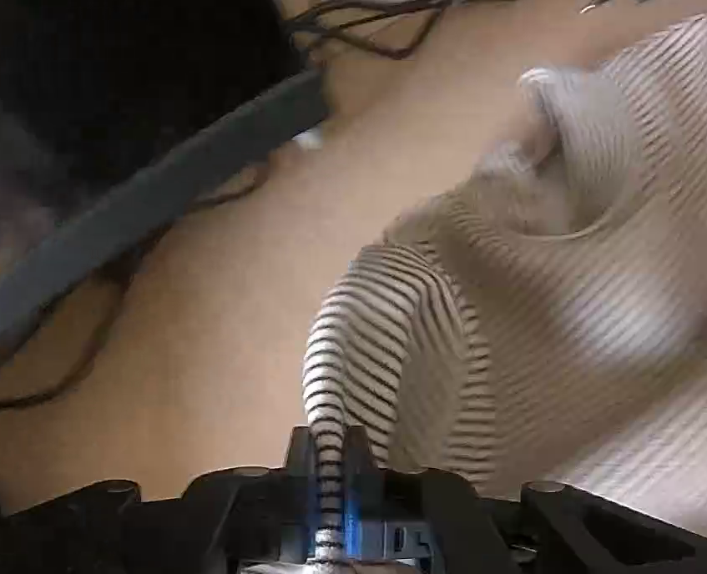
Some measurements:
[request] How far back from the lens is pixel column 265, row 216? Tell me briefly.
[reply] Pixel column 265, row 216 lies at roughly 29.8 cm from the camera.
[request] How much distance lies between pixel column 10, row 80 and pixel column 177, row 444, point to point? Tell me briefly.
[reply] The distance separating pixel column 10, row 80 and pixel column 177, row 444 is roughly 14.1 cm.
[request] More than 40 cm between the camera and pixel column 290, row 273? (yes/no)
[reply] no
[request] how much farther is pixel column 177, row 444 compared to pixel column 23, row 196
Tell me briefly.
[reply] Relative to pixel column 23, row 196, pixel column 177, row 444 is further back by 6.7 cm.
[request] How far do you reckon pixel column 23, row 196 is from pixel column 265, row 216? Tell me briefly.
[reply] Pixel column 23, row 196 and pixel column 265, row 216 are 15.2 cm apart.
[request] For the log: distance between pixel column 43, row 402 and pixel column 290, row 273? Tell me briefly.
[reply] The estimated distance from pixel column 290, row 273 to pixel column 43, row 402 is 12.8 cm.
[request] What's the camera depth reading for pixel column 10, row 80? Tell me briefly.
[reply] Relative to the camera, pixel column 10, row 80 sits at a depth of 13.9 cm.
